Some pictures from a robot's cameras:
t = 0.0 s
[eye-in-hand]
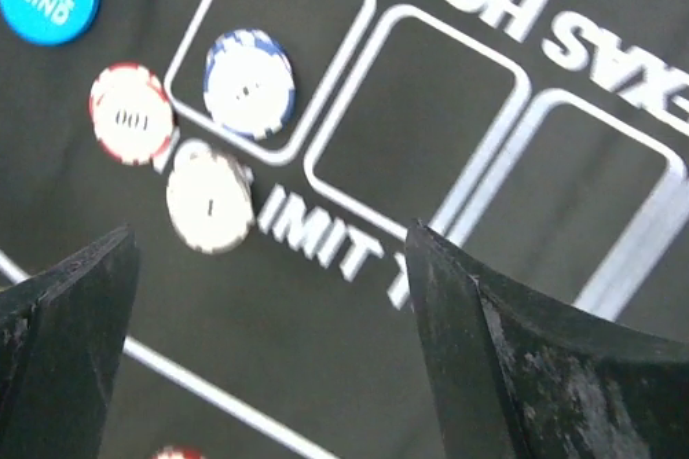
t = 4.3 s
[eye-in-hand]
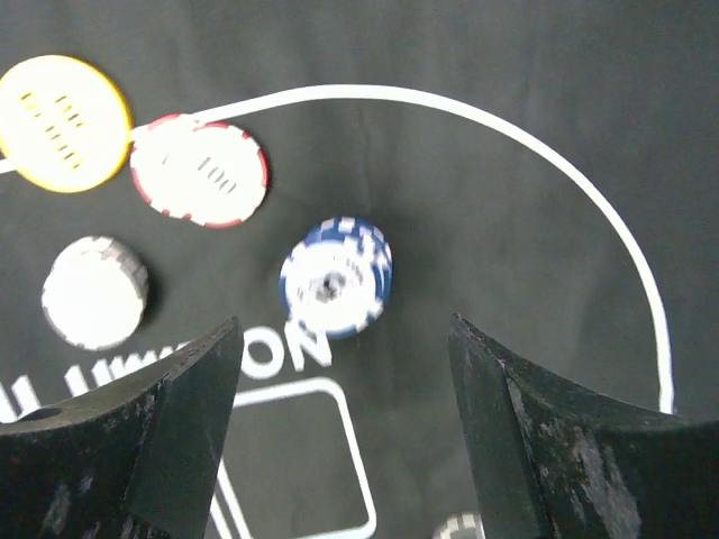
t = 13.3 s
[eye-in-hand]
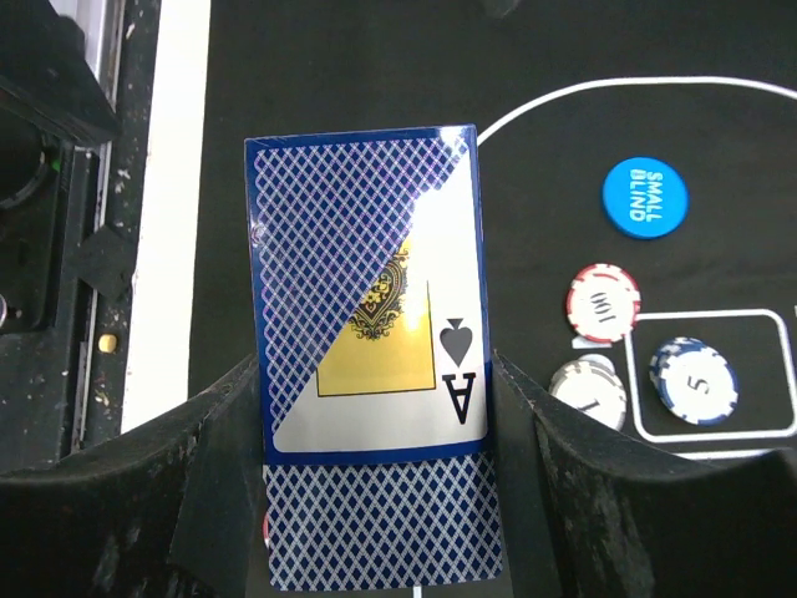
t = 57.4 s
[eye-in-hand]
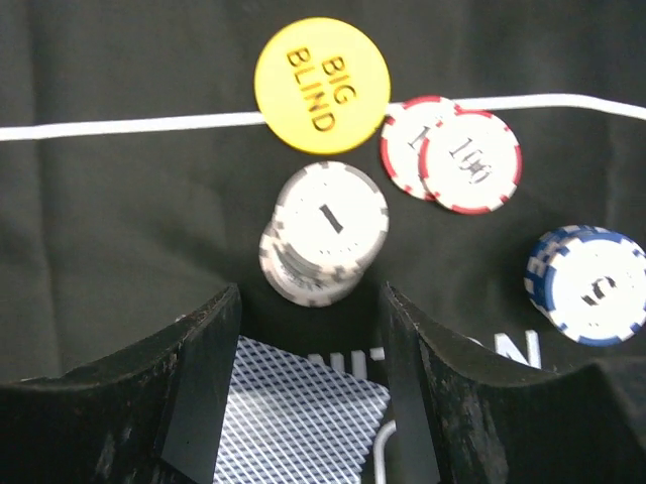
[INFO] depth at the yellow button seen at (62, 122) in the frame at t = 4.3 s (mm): 174
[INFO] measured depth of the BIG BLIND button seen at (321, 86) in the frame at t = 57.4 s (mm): 147
